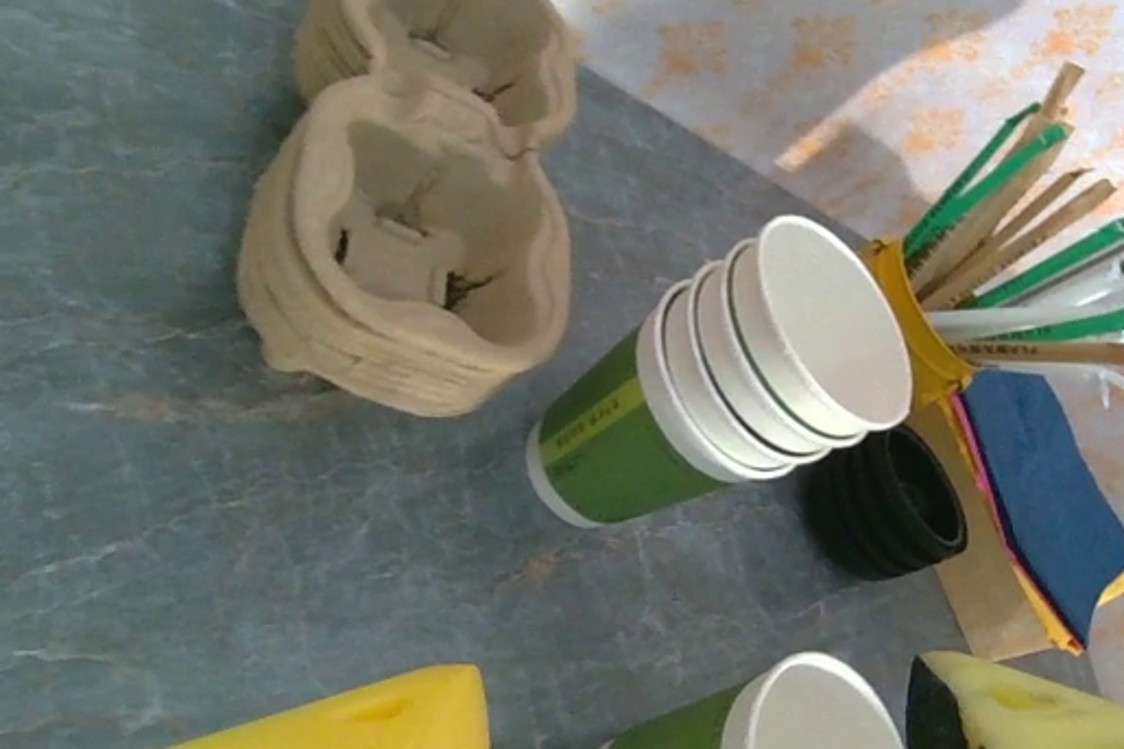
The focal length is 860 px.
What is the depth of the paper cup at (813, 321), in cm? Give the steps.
Physical size ≈ 8.1 cm
Opposite edges: (762, 231), (875, 429)
Size in the image = √((875 − 762)² + (429 − 231)²) = 228 px
Distance = focal length × physical size / size in the image = 860 × 8.1 / 228 = 30.6 cm
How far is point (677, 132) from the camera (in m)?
0.612
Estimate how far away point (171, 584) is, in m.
0.278
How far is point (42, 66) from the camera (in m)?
0.317
